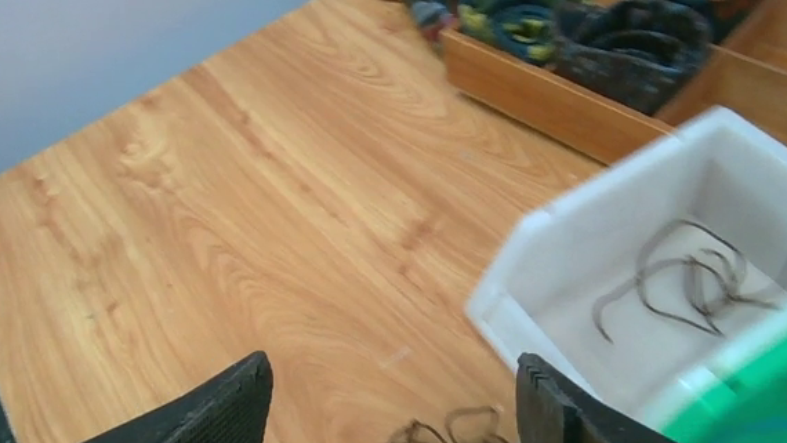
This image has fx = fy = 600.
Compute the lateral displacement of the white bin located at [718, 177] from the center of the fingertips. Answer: 0.182 m to the right
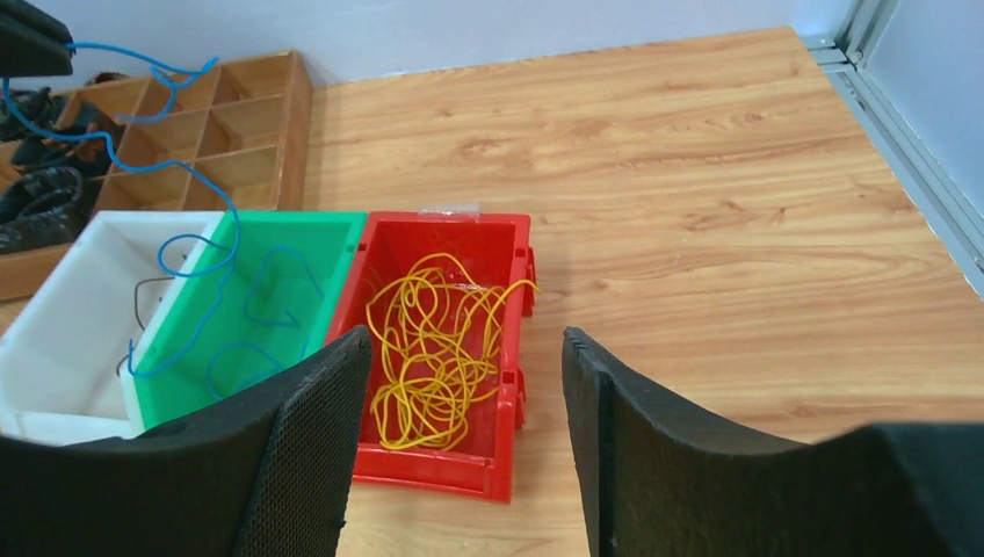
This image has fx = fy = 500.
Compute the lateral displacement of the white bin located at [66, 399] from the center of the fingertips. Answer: 0.320 m to the left
